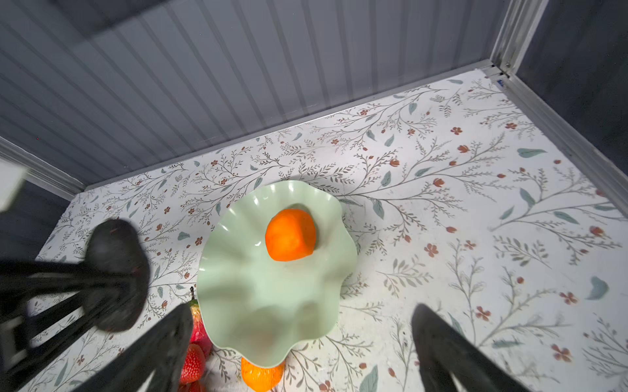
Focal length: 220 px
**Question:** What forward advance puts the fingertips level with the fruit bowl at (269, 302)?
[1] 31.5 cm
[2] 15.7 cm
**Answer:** [2]

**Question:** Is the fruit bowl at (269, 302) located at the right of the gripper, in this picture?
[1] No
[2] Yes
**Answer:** [1]

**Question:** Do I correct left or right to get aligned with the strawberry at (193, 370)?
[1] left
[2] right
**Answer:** [1]

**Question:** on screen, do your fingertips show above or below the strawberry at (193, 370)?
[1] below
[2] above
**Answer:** [2]

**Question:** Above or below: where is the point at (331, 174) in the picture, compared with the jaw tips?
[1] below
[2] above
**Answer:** [2]

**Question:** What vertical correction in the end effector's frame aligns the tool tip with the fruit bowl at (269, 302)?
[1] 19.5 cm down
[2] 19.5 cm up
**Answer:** [1]

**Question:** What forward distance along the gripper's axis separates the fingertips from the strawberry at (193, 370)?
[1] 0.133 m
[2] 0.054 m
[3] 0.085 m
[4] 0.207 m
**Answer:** [3]

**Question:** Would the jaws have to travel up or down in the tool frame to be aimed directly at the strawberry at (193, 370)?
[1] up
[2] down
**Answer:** [2]

